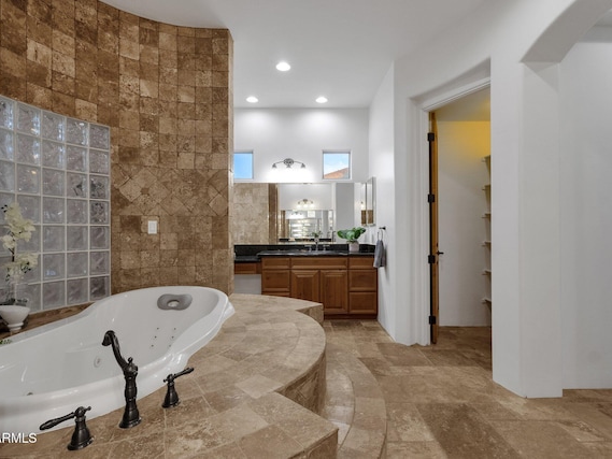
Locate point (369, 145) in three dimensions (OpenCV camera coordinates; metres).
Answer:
(0.87, -1.15, 4.35)

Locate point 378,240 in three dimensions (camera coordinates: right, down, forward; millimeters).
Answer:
(823, 123, 3626)

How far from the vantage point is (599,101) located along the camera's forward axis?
86.5 inches

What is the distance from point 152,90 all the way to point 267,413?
8.59ft

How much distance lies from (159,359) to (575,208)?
2701mm

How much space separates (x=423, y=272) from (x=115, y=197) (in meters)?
2.77

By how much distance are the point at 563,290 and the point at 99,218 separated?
3411 millimetres

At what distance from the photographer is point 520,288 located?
206cm

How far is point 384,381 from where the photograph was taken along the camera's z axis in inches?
90.1

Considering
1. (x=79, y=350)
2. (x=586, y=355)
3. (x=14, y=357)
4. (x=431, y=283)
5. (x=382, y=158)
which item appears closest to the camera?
(x=14, y=357)

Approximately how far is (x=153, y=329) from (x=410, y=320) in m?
2.24

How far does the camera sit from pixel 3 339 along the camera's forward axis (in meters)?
1.57

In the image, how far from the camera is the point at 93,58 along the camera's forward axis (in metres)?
2.35

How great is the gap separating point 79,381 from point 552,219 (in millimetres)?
2989

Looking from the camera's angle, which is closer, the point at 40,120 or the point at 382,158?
the point at 40,120

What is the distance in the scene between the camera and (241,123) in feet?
14.3

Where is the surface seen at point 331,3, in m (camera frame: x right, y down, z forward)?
(0.19, -1.70, 2.38)

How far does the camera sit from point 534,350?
2.04 metres

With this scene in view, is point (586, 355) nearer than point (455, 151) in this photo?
Yes

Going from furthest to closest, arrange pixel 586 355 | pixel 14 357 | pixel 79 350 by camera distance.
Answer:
1. pixel 586 355
2. pixel 79 350
3. pixel 14 357

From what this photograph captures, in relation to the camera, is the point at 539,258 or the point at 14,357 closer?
the point at 14,357

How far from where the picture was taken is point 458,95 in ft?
8.85

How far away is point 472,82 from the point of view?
2572 millimetres
